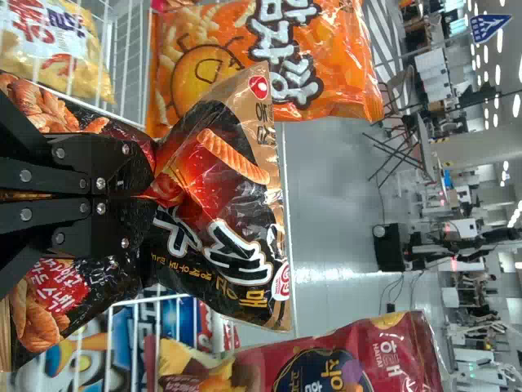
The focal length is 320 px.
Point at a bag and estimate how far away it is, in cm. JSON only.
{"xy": [314, 41], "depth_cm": 29.1}
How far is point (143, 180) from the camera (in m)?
0.166
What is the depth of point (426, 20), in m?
6.424
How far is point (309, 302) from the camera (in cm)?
258.5
